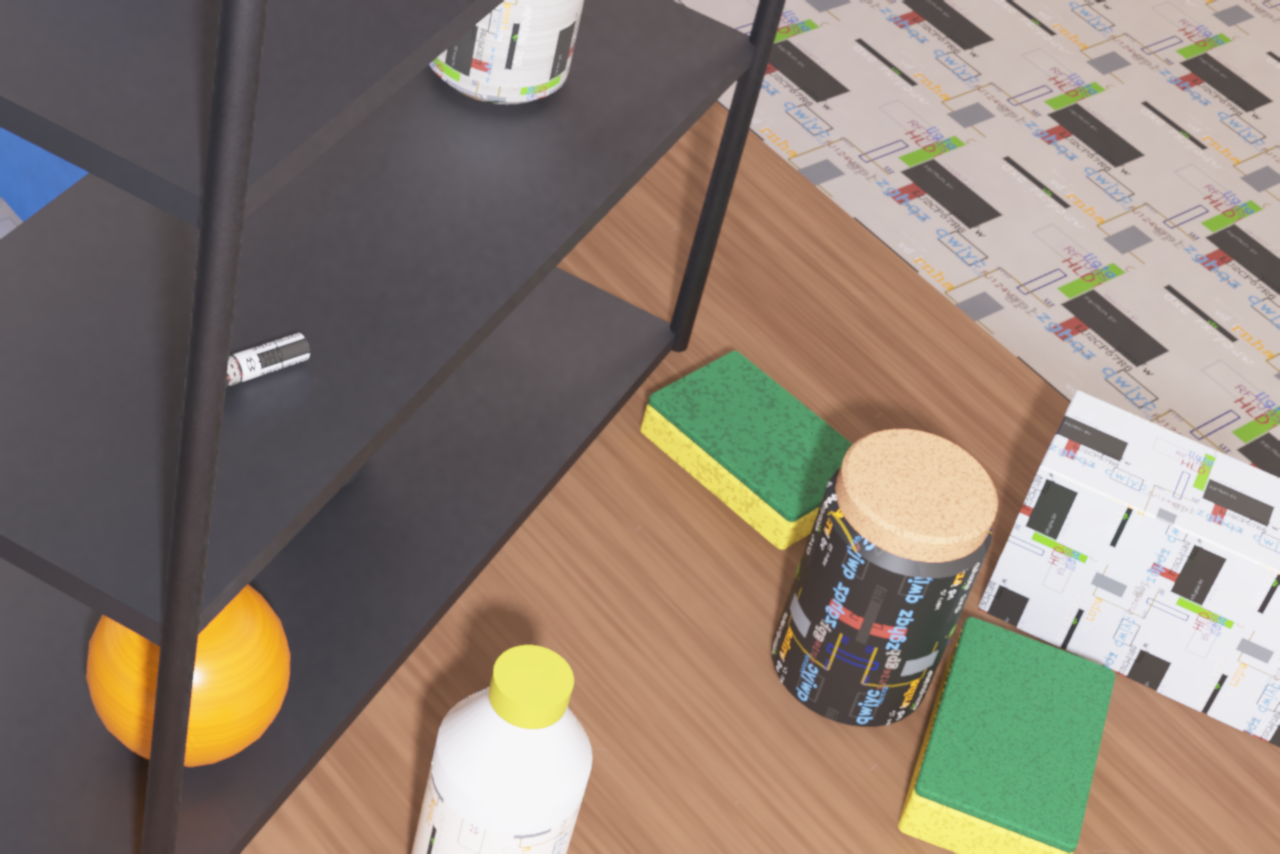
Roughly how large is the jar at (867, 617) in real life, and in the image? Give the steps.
Real size ≈ 13.9 cm
Edges: (827, 718), (939, 437)
Apparent size = √((939 − 827)² + (718 − 437)²) = 302 px
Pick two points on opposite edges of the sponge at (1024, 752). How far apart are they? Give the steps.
Real size ≈ 7.5 cm
Edges: (929, 724), (1093, 773)
Apparent size = √((1093 − 929)² + (773 − 724)²) = 171 px
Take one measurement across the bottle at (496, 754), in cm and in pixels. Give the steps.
Real size ≈ 5.9 cm
Edges: (437, 741), (588, 775)
Apparent size = √((588 − 437)² + (775 − 741)²) = 155 px
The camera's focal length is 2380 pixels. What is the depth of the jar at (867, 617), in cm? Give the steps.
Distance from the camera = focal length × real size / apparent size = 2380 × 13.9 / 302 = 109.5 cm
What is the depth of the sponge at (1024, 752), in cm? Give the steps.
Distance from the camera = focal length × real size / apparent size = 2380 × 7.5 / 171 = 104.4 cm
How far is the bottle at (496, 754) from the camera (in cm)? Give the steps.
Distance from the camera = focal length × real size / apparent size = 2380 × 5.9 / 155 = 90.6 cm
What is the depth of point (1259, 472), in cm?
111.7
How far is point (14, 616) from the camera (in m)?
1.020
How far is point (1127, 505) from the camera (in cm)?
108.2
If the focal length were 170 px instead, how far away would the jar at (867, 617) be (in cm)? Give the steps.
Distance from the camera = focal length × real size / apparent size = 170 × 13.9 / 302 = 7.8 cm
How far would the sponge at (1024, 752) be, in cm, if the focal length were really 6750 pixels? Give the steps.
Distance from the camera = focal length × real size / apparent size = 6750 × 7.5 / 171 = 296.1 cm
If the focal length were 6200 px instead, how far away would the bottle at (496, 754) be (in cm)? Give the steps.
Distance from the camera = focal length × real size / apparent size = 6200 × 5.9 / 155 = 236.0 cm
